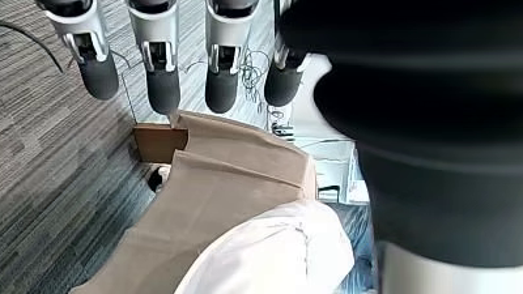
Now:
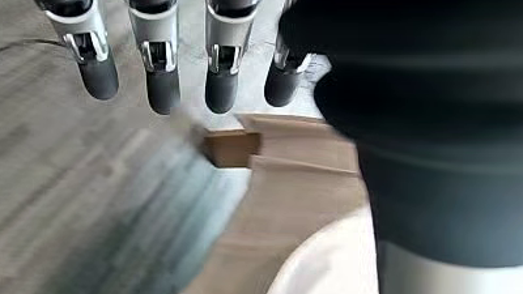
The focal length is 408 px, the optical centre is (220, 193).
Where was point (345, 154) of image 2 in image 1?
[263, 159]
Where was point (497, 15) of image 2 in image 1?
on the gripper
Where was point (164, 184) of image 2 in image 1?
[82, 170]
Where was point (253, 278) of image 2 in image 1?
[163, 271]
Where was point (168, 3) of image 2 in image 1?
on the gripper
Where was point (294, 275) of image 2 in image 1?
[205, 269]
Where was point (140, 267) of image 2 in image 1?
[47, 254]
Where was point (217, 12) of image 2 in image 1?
on the gripper
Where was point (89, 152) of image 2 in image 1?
out of view
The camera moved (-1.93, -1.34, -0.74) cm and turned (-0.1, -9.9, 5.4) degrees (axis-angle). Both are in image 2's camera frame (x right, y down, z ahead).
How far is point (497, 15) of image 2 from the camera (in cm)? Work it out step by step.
Match in image 1: it moves with the camera, so can't triangulate
Estimated depth ~ 4.9 cm
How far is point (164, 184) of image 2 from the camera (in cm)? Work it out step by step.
Match in image 1: (82, 170)
Lens distortion: small
Corrected for the turn = (82, 170) rotated by (0.1, 9.9, -5.4) degrees = (155, 180)
Parallax in x = 155 - 164 = -9 px, too small to triangulate
Estimated depth ~ 105.4 cm
